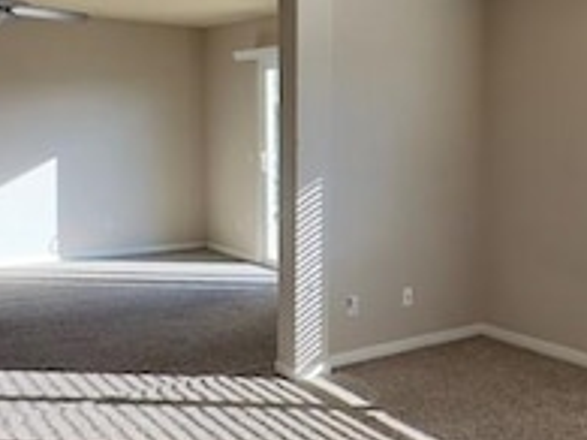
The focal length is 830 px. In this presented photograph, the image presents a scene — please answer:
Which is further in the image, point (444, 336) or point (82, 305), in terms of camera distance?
point (82, 305)

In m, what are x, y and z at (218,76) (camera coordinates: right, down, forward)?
(-0.71, -1.52, 9.13)

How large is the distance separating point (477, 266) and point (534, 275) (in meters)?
0.49

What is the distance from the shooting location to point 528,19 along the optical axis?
4915 mm

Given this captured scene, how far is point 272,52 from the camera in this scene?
8.13 metres

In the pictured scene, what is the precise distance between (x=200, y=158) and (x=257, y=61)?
5.12ft

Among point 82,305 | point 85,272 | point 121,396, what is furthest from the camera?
point 85,272

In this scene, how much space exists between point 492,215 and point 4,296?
13.0ft

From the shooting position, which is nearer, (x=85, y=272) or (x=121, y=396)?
(x=121, y=396)

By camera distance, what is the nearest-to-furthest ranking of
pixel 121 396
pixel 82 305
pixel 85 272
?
pixel 121 396
pixel 82 305
pixel 85 272

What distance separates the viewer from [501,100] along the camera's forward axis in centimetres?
517

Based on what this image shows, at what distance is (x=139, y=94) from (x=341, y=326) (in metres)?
4.90

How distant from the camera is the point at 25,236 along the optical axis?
8.64 meters

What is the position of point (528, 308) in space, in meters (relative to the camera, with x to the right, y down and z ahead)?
(1.51, 0.57, 5.11)

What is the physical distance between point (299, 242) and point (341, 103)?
2.70ft

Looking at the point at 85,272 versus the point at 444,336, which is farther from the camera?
the point at 85,272

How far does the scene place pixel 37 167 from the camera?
8.65 metres

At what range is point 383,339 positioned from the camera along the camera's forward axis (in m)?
5.10

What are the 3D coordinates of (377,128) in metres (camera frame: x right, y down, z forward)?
(0.53, -0.55, 4.90)

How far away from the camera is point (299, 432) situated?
3948 mm

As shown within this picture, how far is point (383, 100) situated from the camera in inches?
193

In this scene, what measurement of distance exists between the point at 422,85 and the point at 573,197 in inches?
45.4

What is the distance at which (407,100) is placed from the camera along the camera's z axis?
500cm
